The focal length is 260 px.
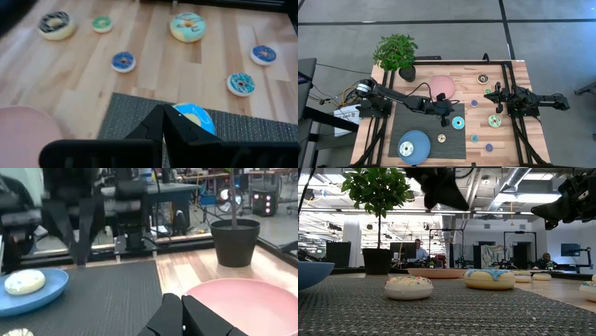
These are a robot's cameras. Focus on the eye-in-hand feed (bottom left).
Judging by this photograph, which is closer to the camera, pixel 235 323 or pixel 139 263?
pixel 235 323

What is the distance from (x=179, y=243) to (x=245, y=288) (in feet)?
1.138

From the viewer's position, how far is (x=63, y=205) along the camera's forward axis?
0.298 meters

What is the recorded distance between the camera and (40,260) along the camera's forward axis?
755 millimetres

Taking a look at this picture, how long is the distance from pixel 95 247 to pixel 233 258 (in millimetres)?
423

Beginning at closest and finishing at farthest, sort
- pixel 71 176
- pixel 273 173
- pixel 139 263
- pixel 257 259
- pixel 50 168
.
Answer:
pixel 50 168 < pixel 71 176 < pixel 257 259 < pixel 139 263 < pixel 273 173

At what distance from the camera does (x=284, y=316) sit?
1.275 ft

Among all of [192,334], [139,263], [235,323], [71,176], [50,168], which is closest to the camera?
[192,334]

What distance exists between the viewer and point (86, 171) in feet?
1.011

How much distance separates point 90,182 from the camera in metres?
0.318

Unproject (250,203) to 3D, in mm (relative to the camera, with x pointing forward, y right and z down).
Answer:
(3972, 1584, -763)

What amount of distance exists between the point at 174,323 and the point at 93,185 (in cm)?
28.4

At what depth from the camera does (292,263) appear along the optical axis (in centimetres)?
58.6

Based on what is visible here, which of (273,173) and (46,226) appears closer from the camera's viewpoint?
(46,226)

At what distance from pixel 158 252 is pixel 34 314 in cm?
38.5

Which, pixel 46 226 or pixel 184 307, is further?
pixel 46 226

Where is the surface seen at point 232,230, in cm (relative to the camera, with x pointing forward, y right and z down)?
(57.2, 18.7, -4.8)

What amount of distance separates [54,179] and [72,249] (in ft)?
0.288

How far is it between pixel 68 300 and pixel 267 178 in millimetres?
4033

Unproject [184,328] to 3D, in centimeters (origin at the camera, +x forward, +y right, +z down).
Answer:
(8.6, 1.2, 2.6)

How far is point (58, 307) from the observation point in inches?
20.01

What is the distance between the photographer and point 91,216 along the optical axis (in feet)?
0.989

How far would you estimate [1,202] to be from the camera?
314mm
